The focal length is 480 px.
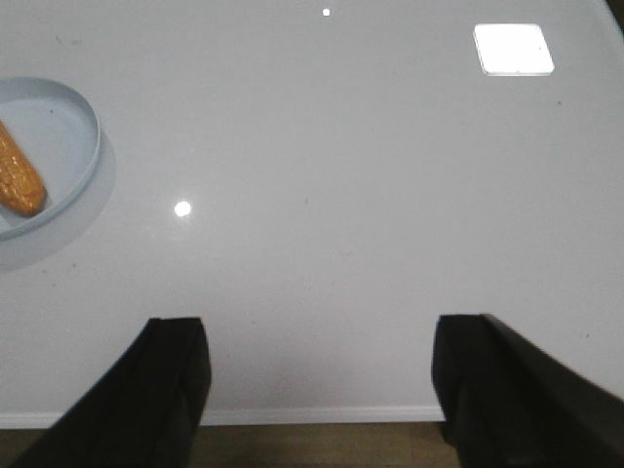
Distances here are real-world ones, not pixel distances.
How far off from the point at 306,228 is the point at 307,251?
22mm

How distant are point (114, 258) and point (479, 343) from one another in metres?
0.363

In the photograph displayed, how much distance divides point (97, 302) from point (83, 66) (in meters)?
0.272

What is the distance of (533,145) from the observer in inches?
18.26

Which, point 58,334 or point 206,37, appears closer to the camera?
point 58,334

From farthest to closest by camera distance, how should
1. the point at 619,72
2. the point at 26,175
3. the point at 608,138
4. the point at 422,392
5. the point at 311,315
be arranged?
1. the point at 619,72
2. the point at 608,138
3. the point at 26,175
4. the point at 311,315
5. the point at 422,392

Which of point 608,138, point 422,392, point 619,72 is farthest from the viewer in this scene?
point 619,72

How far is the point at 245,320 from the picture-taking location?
1.236 ft

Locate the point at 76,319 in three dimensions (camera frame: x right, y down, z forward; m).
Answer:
(-0.181, 0.075, 0.377)

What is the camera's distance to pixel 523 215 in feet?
1.397

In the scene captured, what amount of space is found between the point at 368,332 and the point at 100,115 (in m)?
0.335

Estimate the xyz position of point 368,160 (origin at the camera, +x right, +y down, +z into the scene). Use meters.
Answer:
(0.056, -0.059, 0.454)

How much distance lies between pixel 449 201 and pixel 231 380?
0.792 ft

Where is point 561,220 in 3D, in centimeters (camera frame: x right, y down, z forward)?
(22.0, -0.2, 42.3)

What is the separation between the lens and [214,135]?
468 millimetres

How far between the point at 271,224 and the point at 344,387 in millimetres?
149

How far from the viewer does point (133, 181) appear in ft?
1.446

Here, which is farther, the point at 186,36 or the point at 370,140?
the point at 186,36

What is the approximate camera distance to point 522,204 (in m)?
0.431

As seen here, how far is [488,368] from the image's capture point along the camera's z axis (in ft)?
0.295

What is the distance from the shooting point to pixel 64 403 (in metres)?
0.346

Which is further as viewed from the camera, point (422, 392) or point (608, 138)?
point (608, 138)

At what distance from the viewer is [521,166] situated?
1.483ft
